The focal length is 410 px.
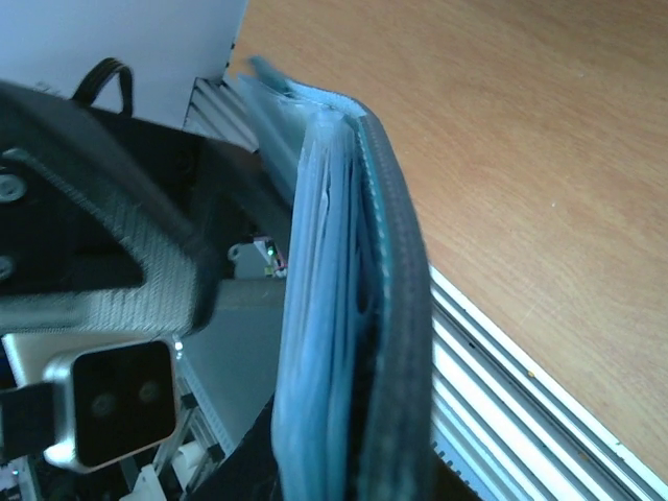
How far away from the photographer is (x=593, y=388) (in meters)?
0.318

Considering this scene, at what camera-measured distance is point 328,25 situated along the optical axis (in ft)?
1.559

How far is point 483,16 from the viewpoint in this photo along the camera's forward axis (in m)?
0.351

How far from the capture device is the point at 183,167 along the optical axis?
150 millimetres

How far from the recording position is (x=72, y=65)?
562mm

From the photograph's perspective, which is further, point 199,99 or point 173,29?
point 199,99

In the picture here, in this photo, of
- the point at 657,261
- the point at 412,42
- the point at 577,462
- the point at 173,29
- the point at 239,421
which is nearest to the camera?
the point at 657,261

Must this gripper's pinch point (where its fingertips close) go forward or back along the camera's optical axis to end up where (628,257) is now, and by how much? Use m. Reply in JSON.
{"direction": "forward", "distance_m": 0.199}

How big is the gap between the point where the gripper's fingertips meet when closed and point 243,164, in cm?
8.6

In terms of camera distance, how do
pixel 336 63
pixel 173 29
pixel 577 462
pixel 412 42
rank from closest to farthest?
pixel 577 462
pixel 412 42
pixel 336 63
pixel 173 29

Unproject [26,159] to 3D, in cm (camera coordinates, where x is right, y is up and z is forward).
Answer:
(-7.1, 2.1, 9.5)

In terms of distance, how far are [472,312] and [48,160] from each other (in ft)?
1.185

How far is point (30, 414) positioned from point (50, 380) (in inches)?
0.46

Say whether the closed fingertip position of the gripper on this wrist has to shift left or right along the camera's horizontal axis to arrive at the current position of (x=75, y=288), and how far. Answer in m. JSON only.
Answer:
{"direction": "left", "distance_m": 0.061}

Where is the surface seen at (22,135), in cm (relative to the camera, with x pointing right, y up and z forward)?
(-7.1, 2.6, 9.3)

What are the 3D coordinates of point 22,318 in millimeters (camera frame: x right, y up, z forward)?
(-76, -18, 100)

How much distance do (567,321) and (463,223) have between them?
118mm

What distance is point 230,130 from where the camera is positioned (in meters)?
0.632

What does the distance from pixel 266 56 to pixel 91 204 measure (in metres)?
0.532

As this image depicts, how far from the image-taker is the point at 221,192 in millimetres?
148

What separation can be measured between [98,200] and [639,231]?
336 millimetres

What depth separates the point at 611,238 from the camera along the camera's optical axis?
0.301m

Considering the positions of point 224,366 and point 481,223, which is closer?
point 481,223

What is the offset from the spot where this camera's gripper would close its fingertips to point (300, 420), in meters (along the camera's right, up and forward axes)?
(-0.005, 0.008, -0.034)

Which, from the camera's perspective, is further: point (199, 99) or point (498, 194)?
point (199, 99)

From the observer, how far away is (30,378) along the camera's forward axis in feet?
0.458

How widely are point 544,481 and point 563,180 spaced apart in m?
0.257
